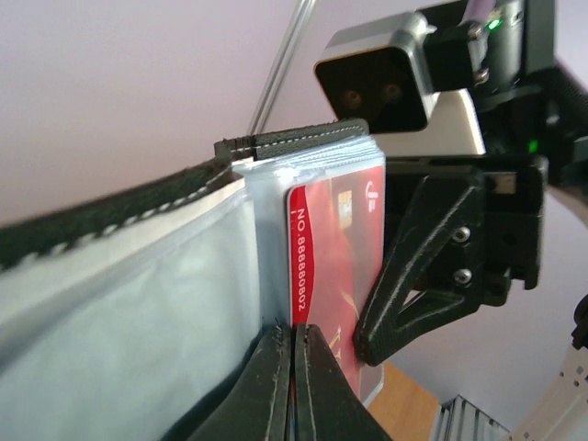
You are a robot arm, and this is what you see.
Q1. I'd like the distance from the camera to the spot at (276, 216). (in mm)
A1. 90

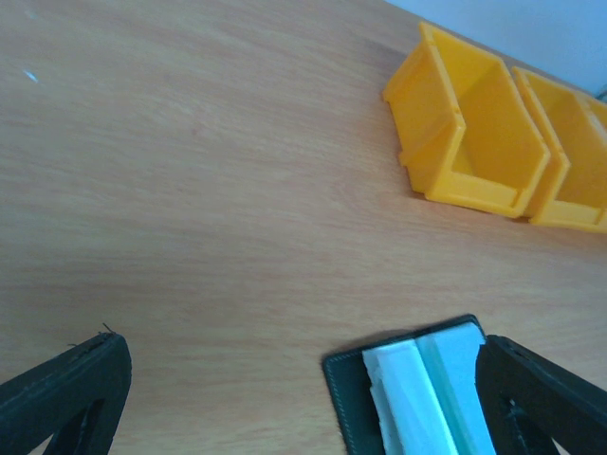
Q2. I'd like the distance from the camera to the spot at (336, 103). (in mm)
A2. 374

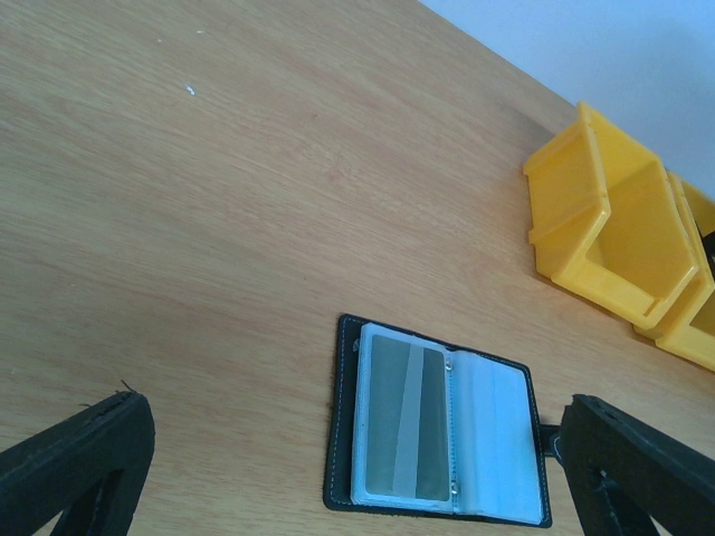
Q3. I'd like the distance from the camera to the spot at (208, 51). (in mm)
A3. 312

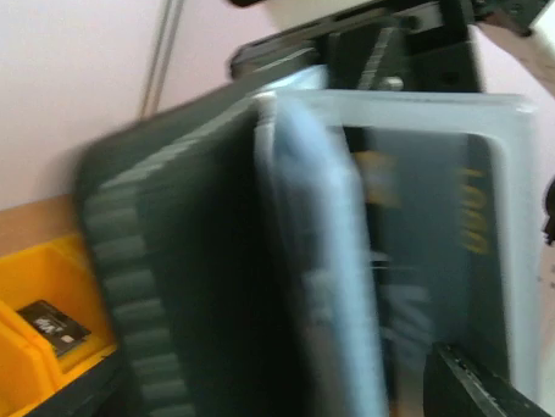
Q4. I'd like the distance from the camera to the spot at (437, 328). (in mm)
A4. 91

